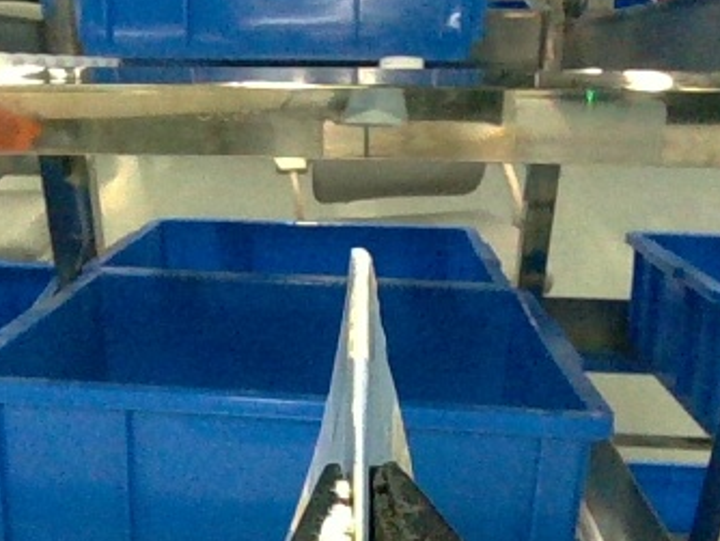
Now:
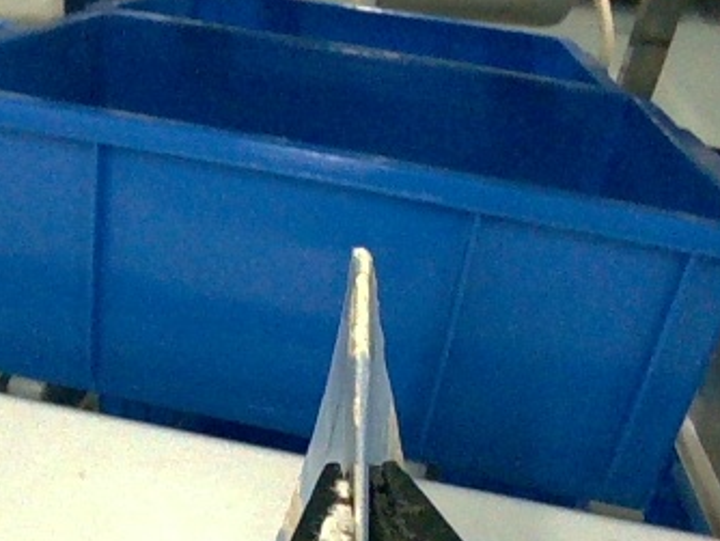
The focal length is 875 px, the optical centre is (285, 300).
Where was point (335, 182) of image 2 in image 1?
[294, 420]
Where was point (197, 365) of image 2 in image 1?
out of view
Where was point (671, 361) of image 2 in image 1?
[548, 511]
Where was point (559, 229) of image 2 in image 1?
[452, 432]
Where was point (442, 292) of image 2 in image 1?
hidden
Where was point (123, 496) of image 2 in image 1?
out of view
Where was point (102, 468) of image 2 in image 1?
out of view
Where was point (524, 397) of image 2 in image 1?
out of view
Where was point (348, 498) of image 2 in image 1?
on the gripper
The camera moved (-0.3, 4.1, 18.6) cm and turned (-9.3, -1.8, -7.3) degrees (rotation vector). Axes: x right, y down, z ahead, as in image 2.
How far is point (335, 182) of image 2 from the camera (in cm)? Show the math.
Same point in image 1: (294, 420)
Lens distortion: small
Without the rotation = (294, 420) rotated by (9.3, 1.8, 7.3) degrees = (315, 280)
Disparity in y = 280 - 182 = 98 px
Pixels from centre = 280 - 300 = -20 px
Depth = (focal length × move down - pixels from centre × move ahead) / disparity = (875 × 4.1 - (-20) × 18.6) / 98 = (3587.5 - (-372)) / 98 = 3959.5 / 98 = 40.4 cm
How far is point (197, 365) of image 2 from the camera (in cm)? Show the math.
Same point in image 1: out of view, so can't triangulate
Depth by eye ≈ 47.8 cm
